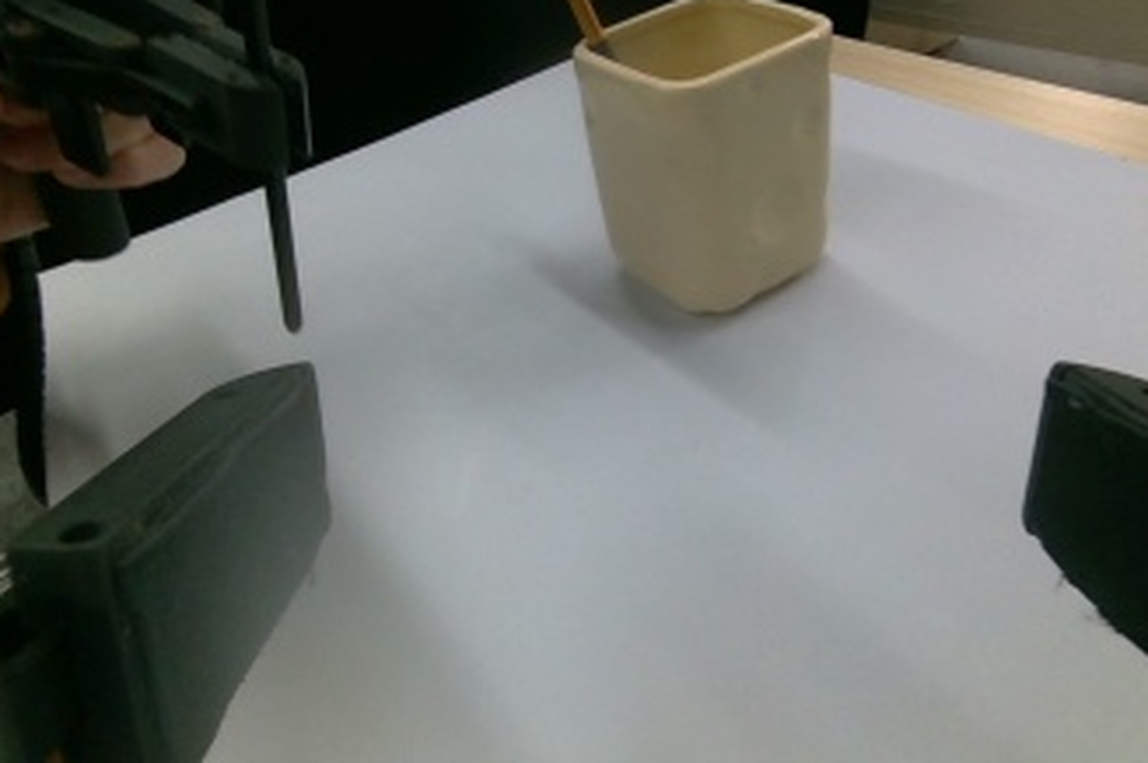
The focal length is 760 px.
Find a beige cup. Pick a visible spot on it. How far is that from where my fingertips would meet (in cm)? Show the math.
Where the fingertips would meet: at (667, 385), depth ≈ 11.2 cm
Beige cup: at (705, 92), depth ≈ 26.3 cm
Forward = object depth − fingertip depth = 26.3 − 11.2 = 15.1 cm
Right of the fingertips ≈ 2.5 cm
Down from the fingertips ≈ -9.2 cm
Total distance = √(forward² + right² + down²) = √(15.1² + 2.5² + (-9.2)²) = 17.9 cm
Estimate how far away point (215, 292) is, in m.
0.434
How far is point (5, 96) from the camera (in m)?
0.209
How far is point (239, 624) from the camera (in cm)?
7.2
